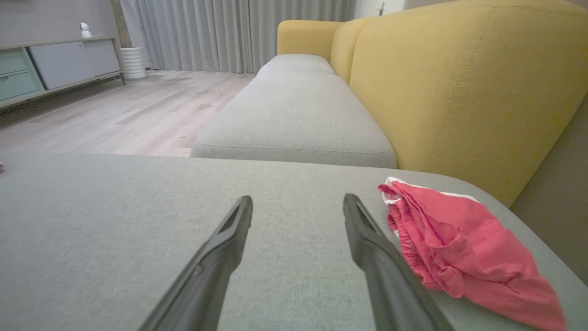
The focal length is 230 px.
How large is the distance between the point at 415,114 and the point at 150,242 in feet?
1.998

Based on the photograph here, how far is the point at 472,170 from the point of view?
1.718ft

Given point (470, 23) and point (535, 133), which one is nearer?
point (470, 23)

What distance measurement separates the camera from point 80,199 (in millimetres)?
297

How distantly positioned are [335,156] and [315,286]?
1.301ft

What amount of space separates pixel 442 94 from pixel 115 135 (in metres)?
1.720

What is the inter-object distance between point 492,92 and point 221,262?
585 mm

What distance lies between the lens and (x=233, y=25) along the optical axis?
3.133m

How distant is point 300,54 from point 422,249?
102.29 inches

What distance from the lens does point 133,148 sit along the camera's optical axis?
1.273 m

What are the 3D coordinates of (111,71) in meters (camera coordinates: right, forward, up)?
(-1.956, 2.341, 1.202)

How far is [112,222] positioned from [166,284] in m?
0.123

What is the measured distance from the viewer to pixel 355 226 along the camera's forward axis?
8.8 centimetres

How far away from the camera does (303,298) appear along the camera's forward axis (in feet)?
0.663

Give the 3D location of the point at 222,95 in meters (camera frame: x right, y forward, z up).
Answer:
(-0.724, 2.259, 0.882)

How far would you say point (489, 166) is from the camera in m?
0.516

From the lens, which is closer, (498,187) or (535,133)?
(535,133)

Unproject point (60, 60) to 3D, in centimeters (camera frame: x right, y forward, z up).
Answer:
(-195.1, 176.9, 103.0)

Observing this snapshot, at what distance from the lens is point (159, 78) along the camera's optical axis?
9.526 feet

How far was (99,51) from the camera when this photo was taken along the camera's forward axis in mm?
2156

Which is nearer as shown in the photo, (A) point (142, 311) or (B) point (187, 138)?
(A) point (142, 311)

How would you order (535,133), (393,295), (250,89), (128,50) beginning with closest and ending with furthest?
(393,295) < (535,133) < (250,89) < (128,50)

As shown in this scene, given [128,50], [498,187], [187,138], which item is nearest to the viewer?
[498,187]
